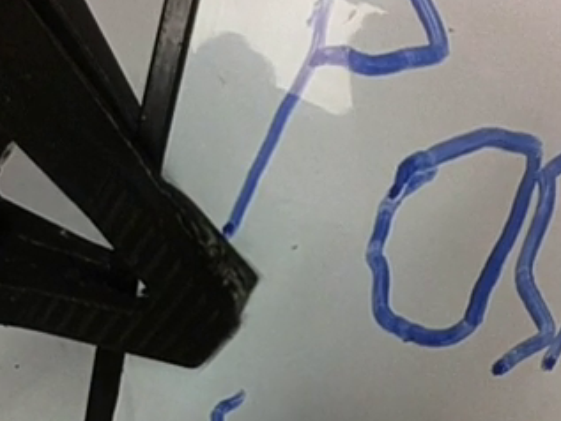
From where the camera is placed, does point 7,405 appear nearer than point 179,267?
No

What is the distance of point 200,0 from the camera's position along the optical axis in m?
0.103

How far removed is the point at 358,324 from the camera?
11.2cm

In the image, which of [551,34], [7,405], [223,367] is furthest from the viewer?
[7,405]

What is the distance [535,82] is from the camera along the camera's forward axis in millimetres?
96

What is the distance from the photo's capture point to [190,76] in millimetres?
106

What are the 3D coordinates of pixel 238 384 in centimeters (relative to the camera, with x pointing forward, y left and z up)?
(11.9, 0.8, -3.5)

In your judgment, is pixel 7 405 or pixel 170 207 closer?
pixel 170 207

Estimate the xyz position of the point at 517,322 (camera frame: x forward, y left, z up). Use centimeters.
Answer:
(10.6, -4.4, -1.9)

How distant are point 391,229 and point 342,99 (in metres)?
0.024

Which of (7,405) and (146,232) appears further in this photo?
(7,405)

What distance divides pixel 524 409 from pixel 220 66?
8.6 centimetres

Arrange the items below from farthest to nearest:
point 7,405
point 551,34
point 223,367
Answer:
point 7,405, point 223,367, point 551,34

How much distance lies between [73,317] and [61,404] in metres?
0.151

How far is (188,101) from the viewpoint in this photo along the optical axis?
0.108 m

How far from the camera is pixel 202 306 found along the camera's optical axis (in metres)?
0.108

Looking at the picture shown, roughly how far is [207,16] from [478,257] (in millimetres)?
63

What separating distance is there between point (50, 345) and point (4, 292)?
0.550ft

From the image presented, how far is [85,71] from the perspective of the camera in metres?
0.111

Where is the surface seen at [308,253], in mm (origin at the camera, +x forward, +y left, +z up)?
(110, -5, -8)

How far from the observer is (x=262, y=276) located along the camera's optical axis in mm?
113

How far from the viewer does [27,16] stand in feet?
0.304
